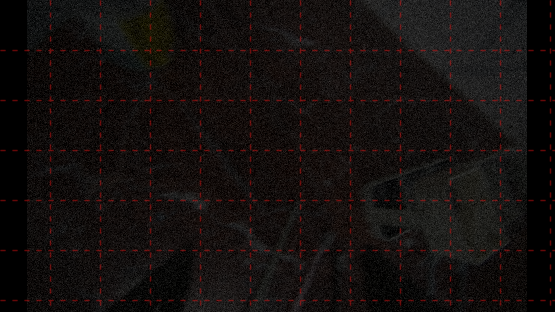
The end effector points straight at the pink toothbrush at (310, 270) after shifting 46 mm to the right and 141 mm down.
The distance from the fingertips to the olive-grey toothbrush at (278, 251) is 138 mm.
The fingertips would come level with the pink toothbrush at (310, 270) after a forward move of 78 mm.
